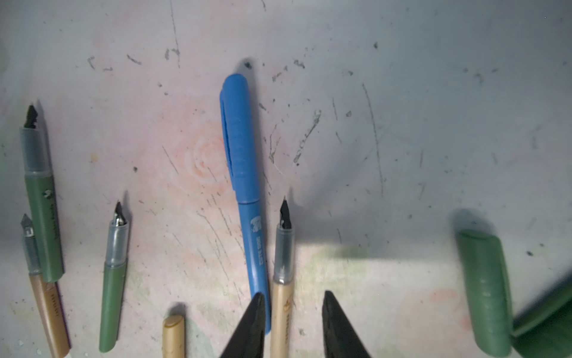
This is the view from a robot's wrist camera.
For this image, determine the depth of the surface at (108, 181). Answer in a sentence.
From the lens, the surface at (108, 181) is about 137 mm away.
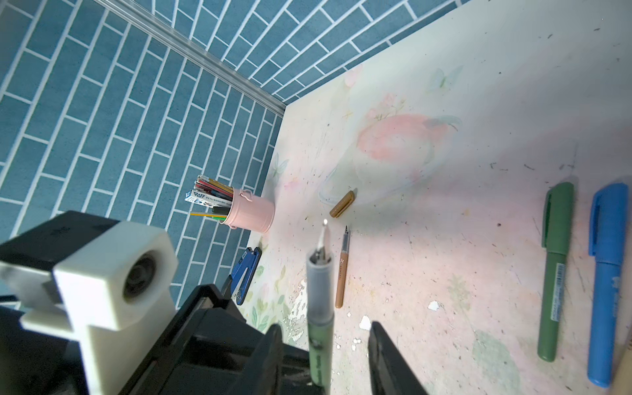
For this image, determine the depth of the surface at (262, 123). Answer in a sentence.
From the lens, the surface at (262, 123) is about 748 mm away.
